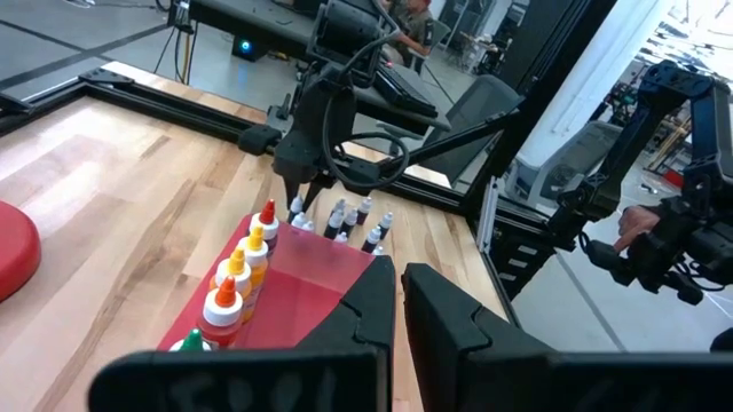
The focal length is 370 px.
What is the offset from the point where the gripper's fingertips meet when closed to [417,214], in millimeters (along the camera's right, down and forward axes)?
(81, -10, 604)

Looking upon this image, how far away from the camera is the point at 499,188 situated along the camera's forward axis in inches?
28.93

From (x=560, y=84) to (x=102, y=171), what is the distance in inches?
27.76

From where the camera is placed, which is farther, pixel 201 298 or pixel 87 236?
pixel 87 236

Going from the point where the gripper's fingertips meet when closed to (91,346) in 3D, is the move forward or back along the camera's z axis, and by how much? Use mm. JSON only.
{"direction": "forward", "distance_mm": 201}

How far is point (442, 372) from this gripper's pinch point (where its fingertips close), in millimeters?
42

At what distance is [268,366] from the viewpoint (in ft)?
0.111

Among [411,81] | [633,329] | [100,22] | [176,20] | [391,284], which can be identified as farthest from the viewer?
[100,22]

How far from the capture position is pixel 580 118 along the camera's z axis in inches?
147.57

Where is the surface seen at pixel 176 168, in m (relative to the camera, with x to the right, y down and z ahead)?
(-0.284, -0.060, 0.544)

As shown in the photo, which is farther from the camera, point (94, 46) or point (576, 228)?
point (94, 46)

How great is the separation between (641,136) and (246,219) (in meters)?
0.708

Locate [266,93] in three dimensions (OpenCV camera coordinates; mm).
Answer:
(-873, -983, 3118)

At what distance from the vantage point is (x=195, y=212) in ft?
1.601

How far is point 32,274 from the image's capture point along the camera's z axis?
0.336 metres

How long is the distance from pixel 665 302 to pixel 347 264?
3521mm

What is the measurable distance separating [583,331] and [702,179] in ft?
6.448

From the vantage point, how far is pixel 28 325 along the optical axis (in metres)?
0.304

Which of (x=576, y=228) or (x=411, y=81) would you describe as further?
(x=411, y=81)

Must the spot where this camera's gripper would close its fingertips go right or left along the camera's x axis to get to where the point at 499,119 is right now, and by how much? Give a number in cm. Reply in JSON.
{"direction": "right", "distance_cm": 22.4}

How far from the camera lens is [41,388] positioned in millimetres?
275

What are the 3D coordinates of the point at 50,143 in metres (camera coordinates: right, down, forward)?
(-0.421, -0.087, 0.484)

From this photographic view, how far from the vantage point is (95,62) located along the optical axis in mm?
2545

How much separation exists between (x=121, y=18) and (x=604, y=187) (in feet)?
13.651

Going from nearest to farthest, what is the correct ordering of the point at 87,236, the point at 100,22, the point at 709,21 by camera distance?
the point at 87,236 < the point at 100,22 < the point at 709,21

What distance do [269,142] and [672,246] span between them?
2.079 feet

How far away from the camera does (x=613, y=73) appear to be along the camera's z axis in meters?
3.532
